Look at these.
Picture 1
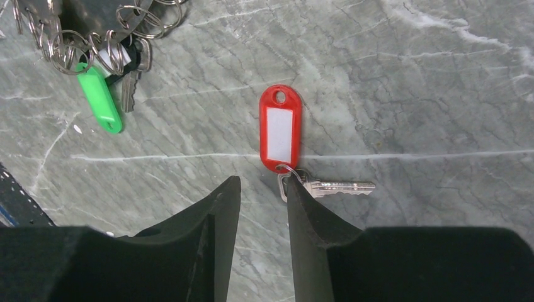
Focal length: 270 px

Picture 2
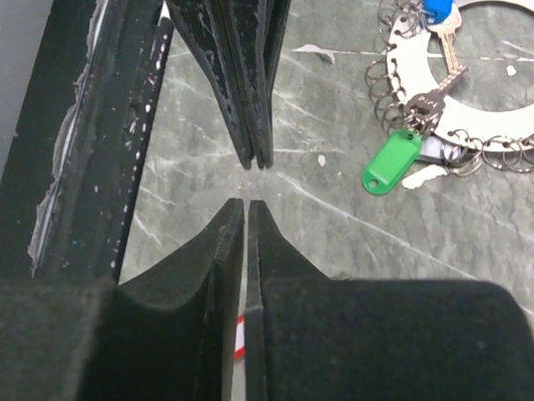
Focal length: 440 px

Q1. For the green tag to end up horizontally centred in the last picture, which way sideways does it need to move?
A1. left

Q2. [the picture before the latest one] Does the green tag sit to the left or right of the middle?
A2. left

